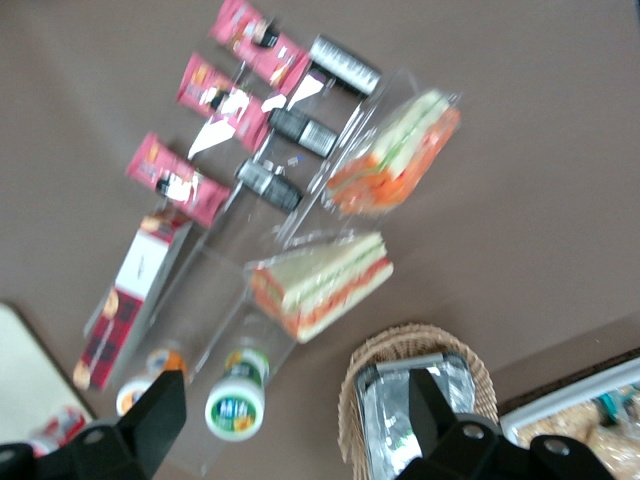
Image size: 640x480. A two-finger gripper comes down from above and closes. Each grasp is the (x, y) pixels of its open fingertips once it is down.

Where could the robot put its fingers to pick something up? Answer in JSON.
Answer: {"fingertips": [[259, 203], [286, 165]]}

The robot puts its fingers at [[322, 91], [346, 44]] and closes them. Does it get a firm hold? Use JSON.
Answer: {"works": true}

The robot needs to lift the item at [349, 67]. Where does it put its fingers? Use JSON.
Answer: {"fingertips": [[329, 95], [354, 50]]}

